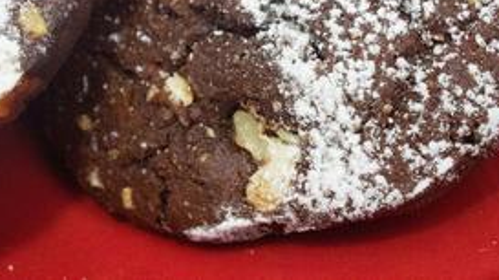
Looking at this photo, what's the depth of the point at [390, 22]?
Approx. 22.2 centimeters
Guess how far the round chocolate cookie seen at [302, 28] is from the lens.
Approx. 22.4 centimeters
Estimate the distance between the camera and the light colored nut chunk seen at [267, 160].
Approx. 22.3 centimeters
